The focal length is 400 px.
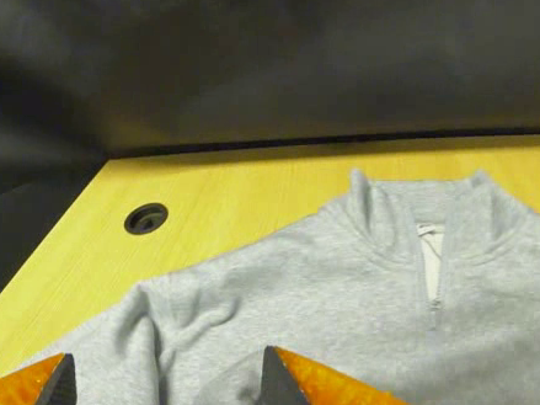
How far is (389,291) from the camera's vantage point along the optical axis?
1.000 feet

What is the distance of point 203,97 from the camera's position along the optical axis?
0.410 meters

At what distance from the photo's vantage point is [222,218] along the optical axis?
420 mm

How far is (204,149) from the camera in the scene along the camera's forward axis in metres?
0.503

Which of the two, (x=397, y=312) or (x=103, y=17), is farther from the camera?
(x=103, y=17)

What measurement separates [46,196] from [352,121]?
1.382ft

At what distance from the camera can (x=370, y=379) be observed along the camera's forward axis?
0.800 feet

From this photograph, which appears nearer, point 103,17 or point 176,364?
point 176,364

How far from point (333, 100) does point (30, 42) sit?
33.1cm

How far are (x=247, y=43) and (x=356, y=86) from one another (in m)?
0.120

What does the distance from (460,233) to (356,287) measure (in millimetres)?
109

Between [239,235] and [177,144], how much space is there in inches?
6.56

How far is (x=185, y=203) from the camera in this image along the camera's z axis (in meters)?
0.452

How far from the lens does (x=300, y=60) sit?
370 mm

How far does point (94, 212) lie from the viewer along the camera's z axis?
472 mm

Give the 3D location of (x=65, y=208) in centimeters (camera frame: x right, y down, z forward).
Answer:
(-29.7, 1.2, 52.1)

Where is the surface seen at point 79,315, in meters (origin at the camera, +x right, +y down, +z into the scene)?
(-0.177, 0.127, 0.332)

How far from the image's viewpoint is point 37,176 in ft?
1.516

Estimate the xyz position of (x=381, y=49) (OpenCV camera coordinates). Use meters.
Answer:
(0.119, -0.164, 0.353)

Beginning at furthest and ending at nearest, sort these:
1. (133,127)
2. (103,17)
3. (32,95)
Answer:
(133,127) > (32,95) > (103,17)

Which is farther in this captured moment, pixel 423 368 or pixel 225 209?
pixel 225 209

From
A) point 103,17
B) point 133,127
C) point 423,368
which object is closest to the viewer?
point 423,368

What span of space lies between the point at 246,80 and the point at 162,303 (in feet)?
0.854
